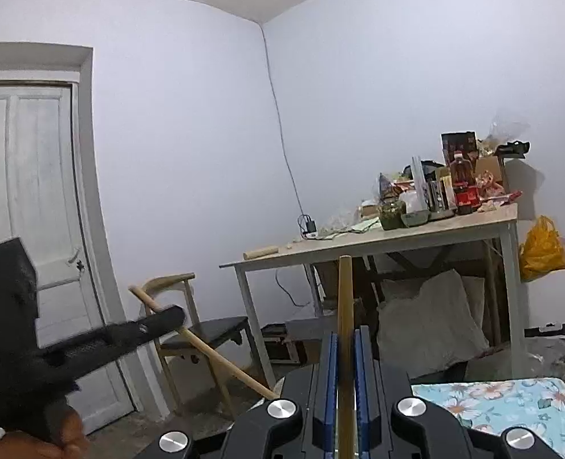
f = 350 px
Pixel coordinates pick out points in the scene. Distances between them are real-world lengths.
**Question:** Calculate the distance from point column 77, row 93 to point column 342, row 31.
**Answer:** About 197.7 centimeters

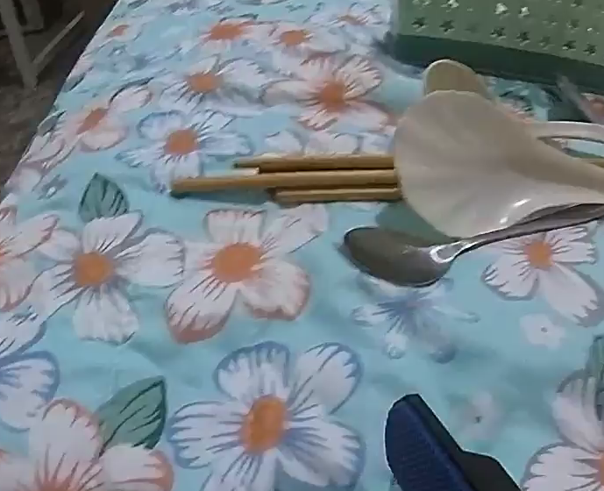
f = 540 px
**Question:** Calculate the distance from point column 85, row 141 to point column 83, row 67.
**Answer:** About 13.1 centimeters

